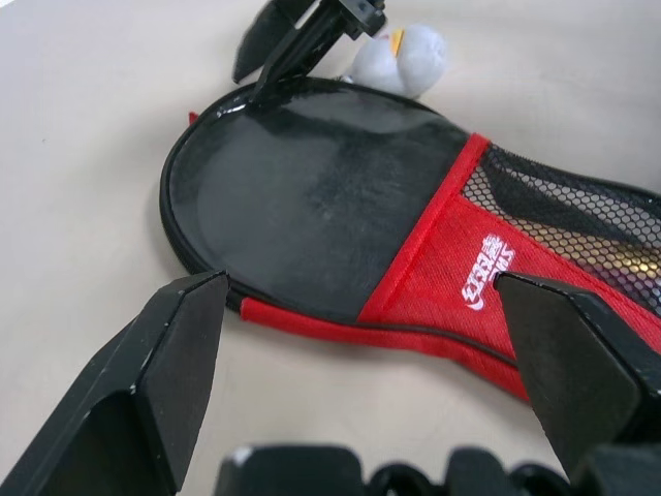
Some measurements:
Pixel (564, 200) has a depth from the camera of 0.197 meters.
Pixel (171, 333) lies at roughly 0.068 meters from the camera.
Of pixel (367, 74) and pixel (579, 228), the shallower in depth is pixel (579, 228).
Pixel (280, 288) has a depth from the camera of 0.173 meters.
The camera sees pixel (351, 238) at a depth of 0.193 meters.
